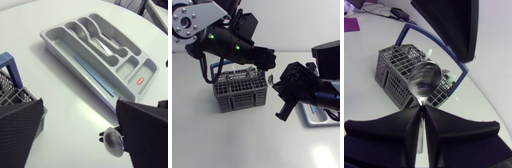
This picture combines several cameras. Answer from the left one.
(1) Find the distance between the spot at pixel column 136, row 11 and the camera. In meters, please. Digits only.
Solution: 1.337
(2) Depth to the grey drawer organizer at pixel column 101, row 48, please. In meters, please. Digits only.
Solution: 0.514
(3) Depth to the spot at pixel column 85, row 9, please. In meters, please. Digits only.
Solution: 0.689
